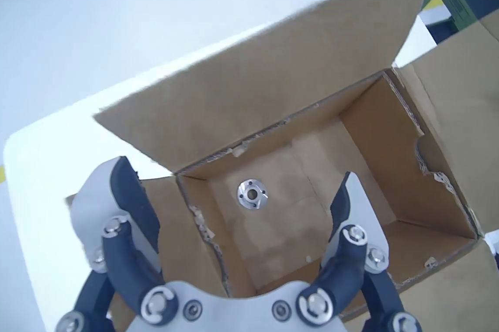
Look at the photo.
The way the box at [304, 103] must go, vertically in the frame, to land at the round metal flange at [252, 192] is down.
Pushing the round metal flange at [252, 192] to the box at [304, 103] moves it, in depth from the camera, closer
